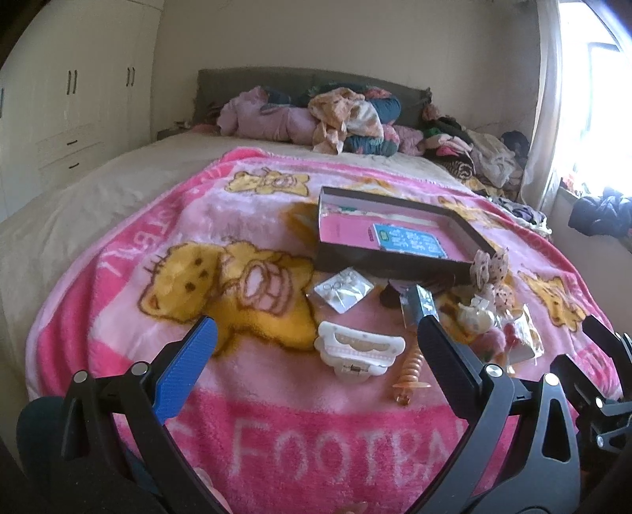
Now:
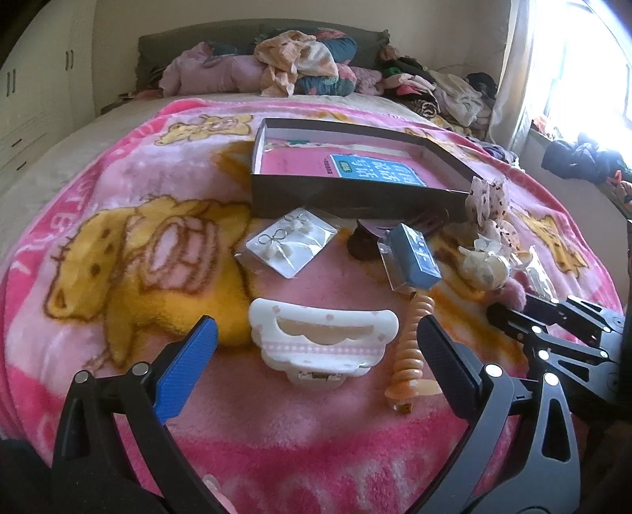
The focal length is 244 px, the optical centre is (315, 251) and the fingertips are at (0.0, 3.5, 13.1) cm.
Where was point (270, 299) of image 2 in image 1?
[331, 322]
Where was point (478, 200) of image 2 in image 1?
[478, 269]
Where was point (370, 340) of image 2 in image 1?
[387, 352]
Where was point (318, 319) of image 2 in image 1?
[358, 336]
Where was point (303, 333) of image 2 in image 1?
[349, 343]
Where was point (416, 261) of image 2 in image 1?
[422, 311]
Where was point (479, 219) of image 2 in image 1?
[479, 283]
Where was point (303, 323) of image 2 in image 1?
[349, 337]
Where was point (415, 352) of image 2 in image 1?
[415, 365]
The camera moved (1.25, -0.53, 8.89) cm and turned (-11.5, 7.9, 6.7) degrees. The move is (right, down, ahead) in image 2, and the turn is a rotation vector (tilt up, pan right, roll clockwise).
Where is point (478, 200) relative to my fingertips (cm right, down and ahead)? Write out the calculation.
In image 1: (478, 269)
Lens distortion: too large to triangulate
Estimated depth ≈ 18.4 cm
Right of the camera ≈ 15.1 cm
Down from the camera ≈ -4.7 cm
From the fingertips = (right, down, depth) − fingertips = (15.1, -4.7, 18.4) − (0.0, 3.5, 13.1) = (15.1, -8.2, 5.3) cm
If I closed now, would that point be between the fingertips? no
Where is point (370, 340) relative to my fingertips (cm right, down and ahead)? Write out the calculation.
In image 1: (387, 352)
Lens distortion: too large to triangulate
Estimated depth ≈ 11.2 cm
Right of the camera ≈ 2.7 cm
Down from the camera ≈ 4.3 cm
From the fingertips = (right, down, depth) − fingertips = (2.7, 4.3, 11.2) − (0.0, 3.5, 13.1) = (2.7, 0.8, -1.9) cm
If I closed now, would that point be between the fingertips? maybe
